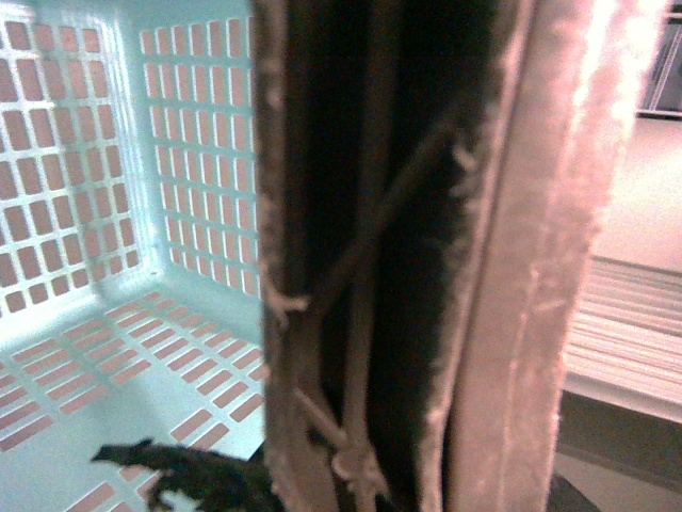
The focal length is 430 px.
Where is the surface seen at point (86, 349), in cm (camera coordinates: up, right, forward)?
(-5.7, -16.7, 27.7)

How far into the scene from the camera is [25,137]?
0.248 m

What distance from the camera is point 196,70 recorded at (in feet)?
0.855

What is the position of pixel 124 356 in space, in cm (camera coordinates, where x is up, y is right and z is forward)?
(-6.2, -14.1, 27.5)

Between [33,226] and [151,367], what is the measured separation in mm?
116

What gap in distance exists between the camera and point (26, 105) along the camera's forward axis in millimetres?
243

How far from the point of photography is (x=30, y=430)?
221 millimetres

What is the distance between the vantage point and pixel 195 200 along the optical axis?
0.988ft

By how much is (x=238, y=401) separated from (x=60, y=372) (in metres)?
0.112

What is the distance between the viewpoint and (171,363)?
0.274m

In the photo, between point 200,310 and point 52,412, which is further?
point 200,310

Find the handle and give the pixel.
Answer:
[352, 268]

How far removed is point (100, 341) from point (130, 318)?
2.7cm

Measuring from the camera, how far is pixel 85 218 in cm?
28.9

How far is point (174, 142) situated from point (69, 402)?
0.572 feet

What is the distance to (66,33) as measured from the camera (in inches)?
9.80
